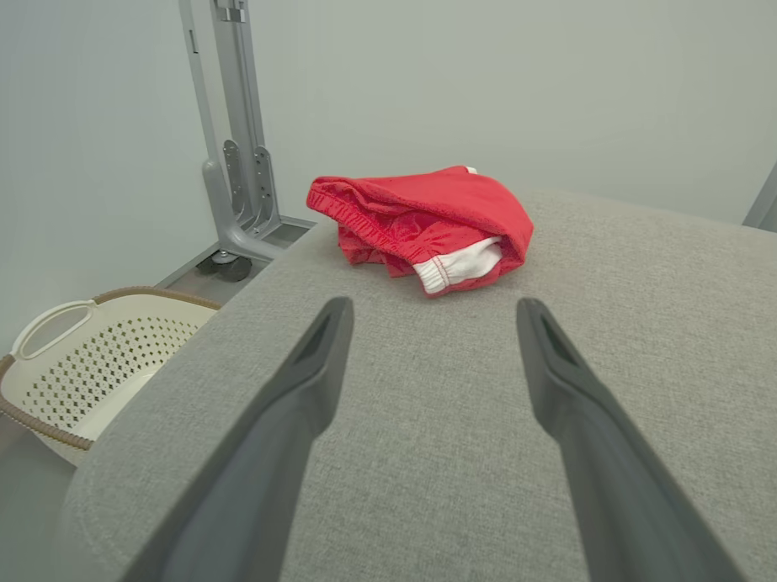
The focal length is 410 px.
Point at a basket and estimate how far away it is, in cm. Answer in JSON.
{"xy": [93, 361], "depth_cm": 60.0}
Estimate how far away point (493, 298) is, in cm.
29.7
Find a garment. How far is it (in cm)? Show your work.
Position in the image: (423, 222)
Edge pixels: (339, 239), (532, 224)
Apparent span = √((532 - 339)² + (239 - 224)²) = 194 px
Actual span ≈ 14.8 cm
Depth = focal length × actual span / apparent span = 410 × 14.8 / 194 = 31.3 cm
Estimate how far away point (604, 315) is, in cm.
28.7
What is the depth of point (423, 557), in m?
0.175
